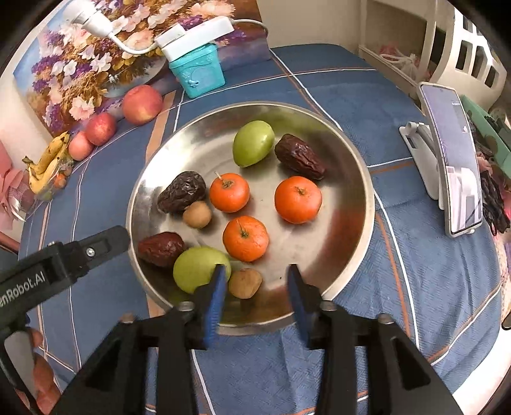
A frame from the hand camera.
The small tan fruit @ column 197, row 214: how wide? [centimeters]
I'd put it at 2.5 cm.
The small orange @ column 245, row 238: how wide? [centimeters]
I'd put it at 3.5 cm.
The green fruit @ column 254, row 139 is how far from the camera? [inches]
The depth is 6.8 in.
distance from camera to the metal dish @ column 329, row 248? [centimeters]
Its depth is about 14.7 cm.
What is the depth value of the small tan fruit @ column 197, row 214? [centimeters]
It's about 16.4 cm away.
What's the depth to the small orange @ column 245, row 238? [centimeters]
The small orange @ column 245, row 238 sits about 14.1 cm away.
